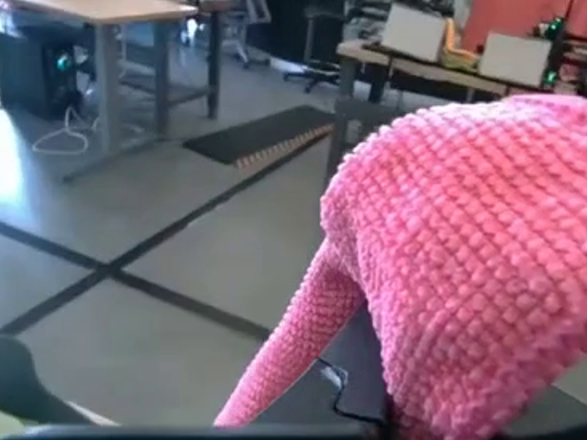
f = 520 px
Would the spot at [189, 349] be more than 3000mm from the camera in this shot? no
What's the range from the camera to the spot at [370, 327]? 8.5cm.
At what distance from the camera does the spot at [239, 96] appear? Its depth is about 449.0cm.
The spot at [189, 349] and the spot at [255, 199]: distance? approx 120.5cm
